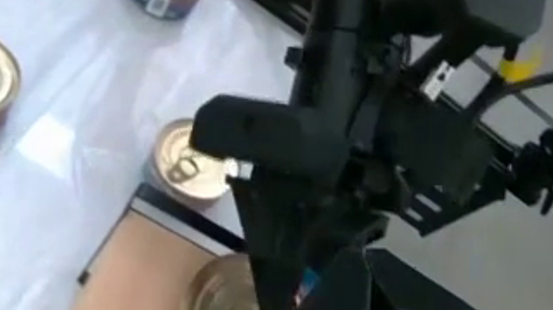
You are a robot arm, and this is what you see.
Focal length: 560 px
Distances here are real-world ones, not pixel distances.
How far is the point at (526,224) located from the point at (300,220)? Roughly is fine.
Approx. 2203 mm
How far off is the point at (247,232) from whoever took this picture? Roughly is fine.
Approx. 286 mm
Not the pixel distance, the real one: how far is the point at (377,14) from the point at (13,232)? Roughly is fine.
Approx. 347 mm
does the point at (526,224) sit closer to the lens than the point at (300,220) does
Nope
Could you check if the point at (377,14) is closer to the camera than 200 mm?
Nope
